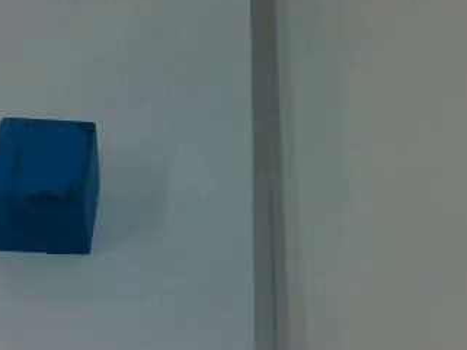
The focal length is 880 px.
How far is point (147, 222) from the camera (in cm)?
47.8
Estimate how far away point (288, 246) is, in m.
0.473
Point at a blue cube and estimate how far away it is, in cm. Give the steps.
Pixel: (42, 182)
Opposite edges: (38, 251), (45, 120)
Span in pixels = √((45 − 38)² + (251 − 120)²) = 131 px
Actual span ≈ 6.8 cm
Depth = focal length × actual span ÷ span in pixels = 880 × 6.8 ÷ 131 = 45.7 cm
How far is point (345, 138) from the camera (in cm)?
52.4
